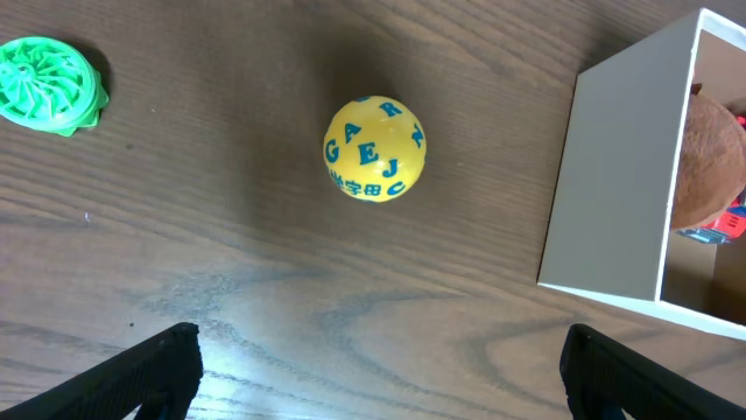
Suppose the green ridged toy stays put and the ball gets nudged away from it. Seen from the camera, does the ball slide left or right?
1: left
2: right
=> 2
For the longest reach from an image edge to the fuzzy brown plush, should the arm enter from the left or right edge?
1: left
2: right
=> 1
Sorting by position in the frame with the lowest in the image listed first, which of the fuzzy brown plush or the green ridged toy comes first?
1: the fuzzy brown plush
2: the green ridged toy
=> 1
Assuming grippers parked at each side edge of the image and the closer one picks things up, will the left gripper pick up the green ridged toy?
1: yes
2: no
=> 1
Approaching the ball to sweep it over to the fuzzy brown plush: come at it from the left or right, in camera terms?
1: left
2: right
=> 1
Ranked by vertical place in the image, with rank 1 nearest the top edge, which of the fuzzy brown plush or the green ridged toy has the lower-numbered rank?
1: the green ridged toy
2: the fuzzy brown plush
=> 1
